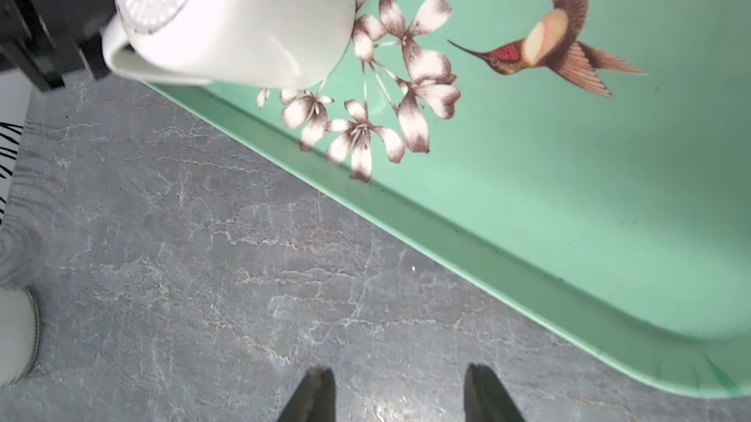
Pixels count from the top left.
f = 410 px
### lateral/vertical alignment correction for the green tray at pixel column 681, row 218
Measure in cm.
right 10.3 cm; up 0.1 cm

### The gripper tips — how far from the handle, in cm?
23.4 cm

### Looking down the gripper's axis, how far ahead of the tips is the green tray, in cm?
6.3 cm

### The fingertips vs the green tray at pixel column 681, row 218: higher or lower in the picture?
lower

